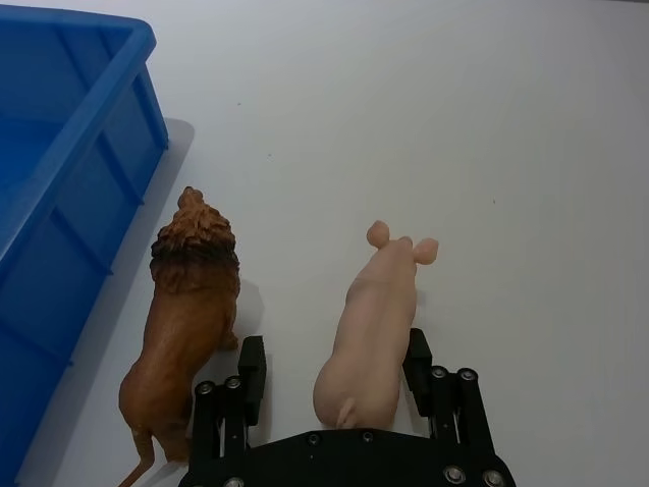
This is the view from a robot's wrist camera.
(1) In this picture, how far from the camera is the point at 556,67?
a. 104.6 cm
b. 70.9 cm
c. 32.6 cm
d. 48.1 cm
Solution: c.
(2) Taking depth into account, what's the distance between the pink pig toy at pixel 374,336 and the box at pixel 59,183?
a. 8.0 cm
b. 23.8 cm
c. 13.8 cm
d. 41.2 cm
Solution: c.
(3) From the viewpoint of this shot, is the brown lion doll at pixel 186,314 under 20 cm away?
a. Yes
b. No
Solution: a.
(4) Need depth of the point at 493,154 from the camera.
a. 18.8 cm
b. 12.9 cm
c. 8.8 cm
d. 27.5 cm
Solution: d.
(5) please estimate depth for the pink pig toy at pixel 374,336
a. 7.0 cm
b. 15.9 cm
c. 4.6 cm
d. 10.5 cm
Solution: b.
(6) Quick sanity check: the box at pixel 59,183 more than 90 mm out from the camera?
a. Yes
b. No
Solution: a.
